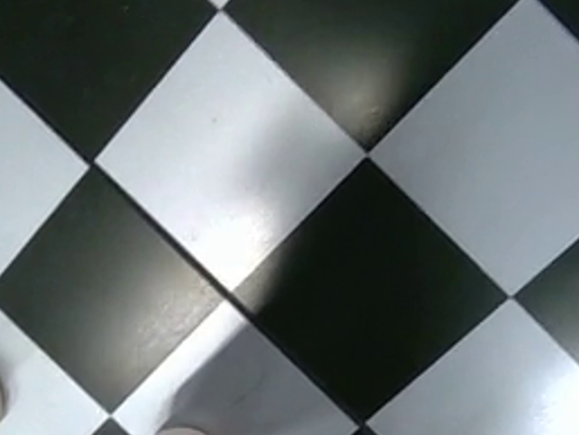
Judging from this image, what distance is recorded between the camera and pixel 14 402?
0.518ft

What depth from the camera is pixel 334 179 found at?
0.142 m

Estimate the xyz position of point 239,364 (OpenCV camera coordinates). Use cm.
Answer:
(-0.9, 2.5, 15.0)

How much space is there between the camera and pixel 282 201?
14.4 cm

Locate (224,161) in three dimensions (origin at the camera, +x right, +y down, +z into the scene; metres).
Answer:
(-0.011, -0.009, 0.144)

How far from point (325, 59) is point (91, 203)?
0.148 feet

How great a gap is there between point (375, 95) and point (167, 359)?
5.6 cm

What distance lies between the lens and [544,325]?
141mm

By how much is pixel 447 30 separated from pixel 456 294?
4.0 centimetres

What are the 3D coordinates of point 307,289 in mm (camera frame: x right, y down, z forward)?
(3, 12, 146)

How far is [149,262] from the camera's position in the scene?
149 millimetres

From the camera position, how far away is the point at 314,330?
0.147 meters

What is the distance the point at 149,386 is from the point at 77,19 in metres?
0.063

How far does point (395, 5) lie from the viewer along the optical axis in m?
0.137

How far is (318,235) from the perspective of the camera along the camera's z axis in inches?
5.67

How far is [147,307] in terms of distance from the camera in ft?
0.494

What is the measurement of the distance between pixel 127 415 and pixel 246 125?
56 mm
